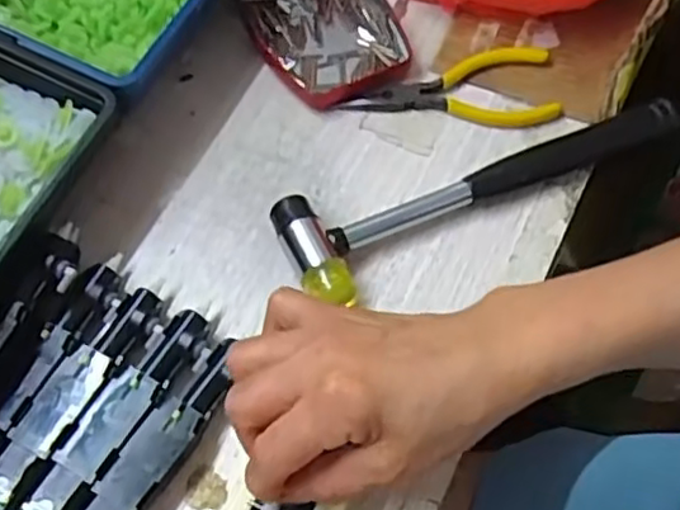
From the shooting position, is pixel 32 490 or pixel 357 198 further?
pixel 357 198

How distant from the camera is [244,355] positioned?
315mm

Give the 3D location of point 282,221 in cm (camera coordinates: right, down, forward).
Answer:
(-3.0, -1.7, 40.2)

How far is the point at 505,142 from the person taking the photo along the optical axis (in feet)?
1.471

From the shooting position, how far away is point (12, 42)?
39.7 centimetres

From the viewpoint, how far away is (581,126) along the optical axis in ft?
1.492

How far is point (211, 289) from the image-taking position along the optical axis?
399 mm

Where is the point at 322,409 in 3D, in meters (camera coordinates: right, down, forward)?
(-0.006, 0.055, 0.276)

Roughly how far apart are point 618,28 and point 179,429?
1.165 feet

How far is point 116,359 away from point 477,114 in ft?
0.802

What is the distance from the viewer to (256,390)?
0.300m

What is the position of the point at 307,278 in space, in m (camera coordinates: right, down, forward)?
(-0.016, 0.012, 0.385)

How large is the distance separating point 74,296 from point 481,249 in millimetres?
210

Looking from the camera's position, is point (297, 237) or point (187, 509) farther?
point (297, 237)

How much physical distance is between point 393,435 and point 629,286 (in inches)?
4.54

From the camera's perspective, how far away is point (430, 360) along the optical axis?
28.9 cm

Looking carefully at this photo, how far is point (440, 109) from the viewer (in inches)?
18.15

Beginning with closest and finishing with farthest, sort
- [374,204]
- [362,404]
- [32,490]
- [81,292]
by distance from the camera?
[362,404] < [32,490] < [81,292] < [374,204]

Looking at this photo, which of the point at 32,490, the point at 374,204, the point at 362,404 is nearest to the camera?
the point at 362,404

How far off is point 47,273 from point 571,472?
12.61 inches

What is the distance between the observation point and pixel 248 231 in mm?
421

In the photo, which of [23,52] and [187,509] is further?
[23,52]

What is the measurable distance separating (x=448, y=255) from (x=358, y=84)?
0.382 feet
